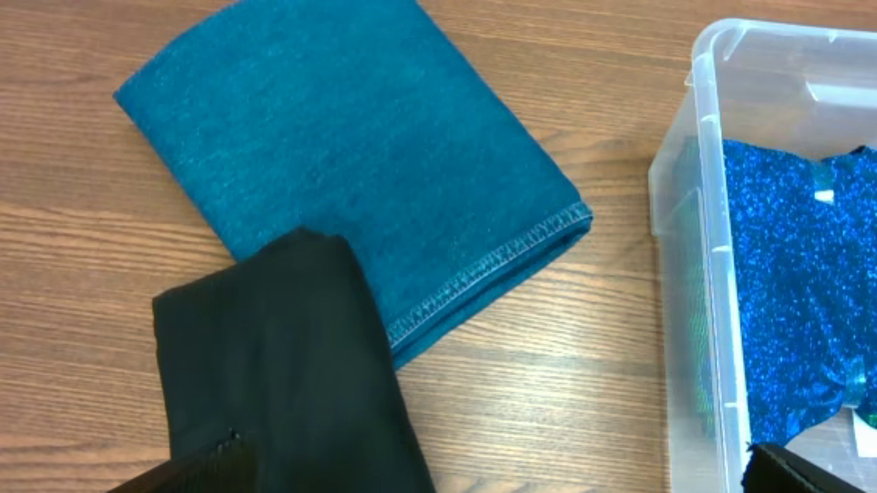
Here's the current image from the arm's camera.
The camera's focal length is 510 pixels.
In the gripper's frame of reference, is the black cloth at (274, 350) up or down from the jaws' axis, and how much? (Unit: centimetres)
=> Down: 9.3 cm.
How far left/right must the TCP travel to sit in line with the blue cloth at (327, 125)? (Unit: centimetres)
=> Left: 12.3 cm.
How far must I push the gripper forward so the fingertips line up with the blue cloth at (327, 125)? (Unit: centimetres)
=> Approximately 30.1 cm.
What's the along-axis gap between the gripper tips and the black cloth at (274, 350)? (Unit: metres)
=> Approximately 0.174 m.
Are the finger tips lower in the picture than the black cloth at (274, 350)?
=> Yes.
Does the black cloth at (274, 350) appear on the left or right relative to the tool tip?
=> Left.
